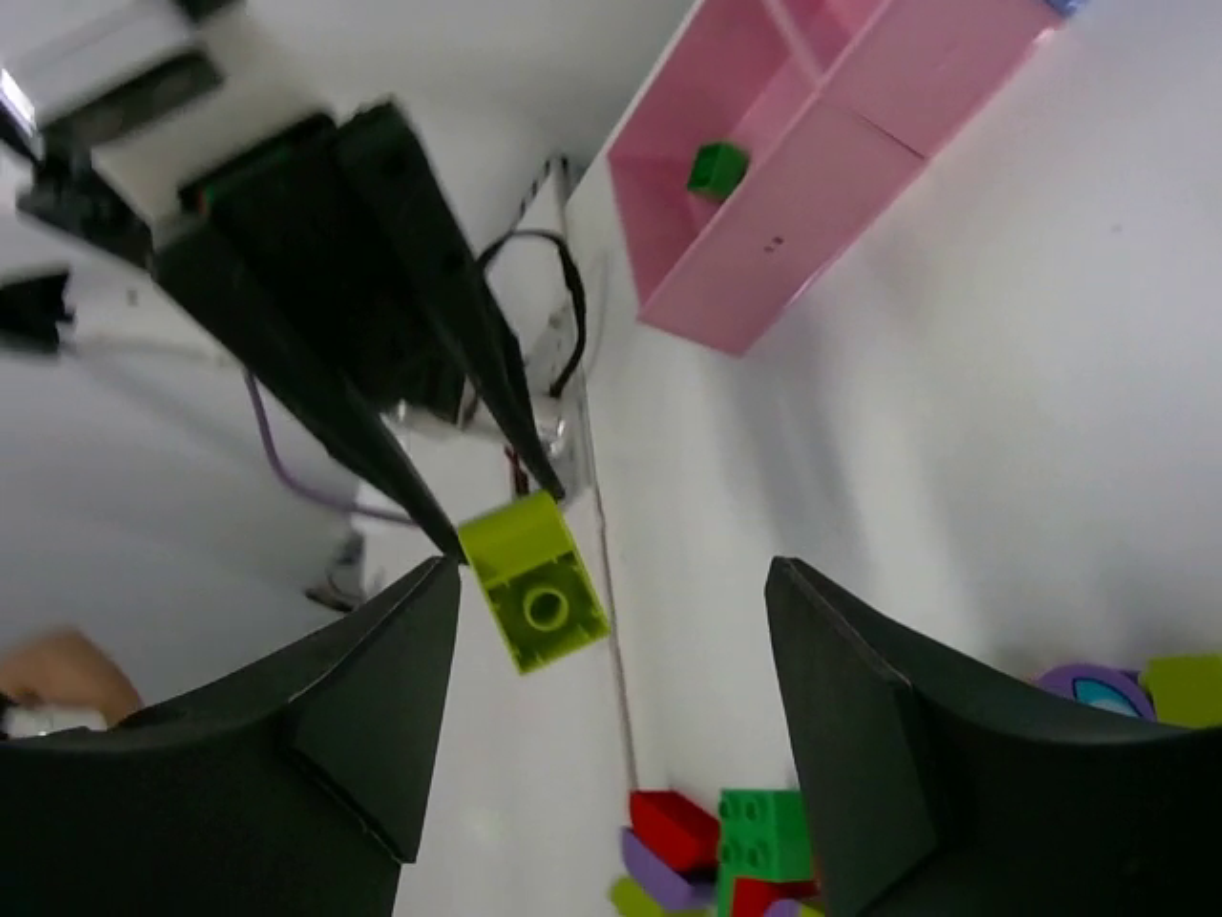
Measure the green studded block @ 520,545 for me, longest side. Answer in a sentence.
I'd guess 4.9cm.
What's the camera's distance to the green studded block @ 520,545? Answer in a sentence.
It's about 23.1cm away.
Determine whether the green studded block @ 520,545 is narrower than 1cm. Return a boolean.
false
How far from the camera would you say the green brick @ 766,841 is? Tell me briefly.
Around 27.9cm.
